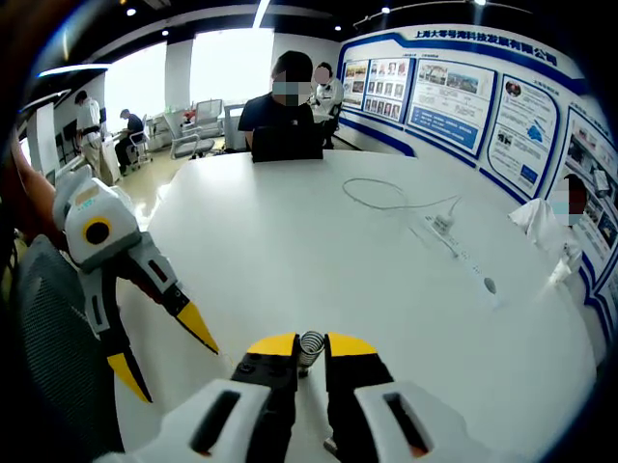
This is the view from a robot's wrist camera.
the spring @ column 311, row 341 range from camera ... 11 cm
camera range to pixel column 420, row 162 ... 83 cm
camera proximity pixel column 240, row 108 vs pixel column 236, row 89 ... pixel column 240, row 108
shallower of pixel column 343, row 141 and pixel column 384, row 198 ... pixel column 384, row 198
measured depth of pixel column 186, row 258 ... 26 cm
pixel column 241, row 297 observed depth ... 22 cm
3D distance between pixel column 420, row 162 and the spring @ column 311, row 341 ... 98 cm
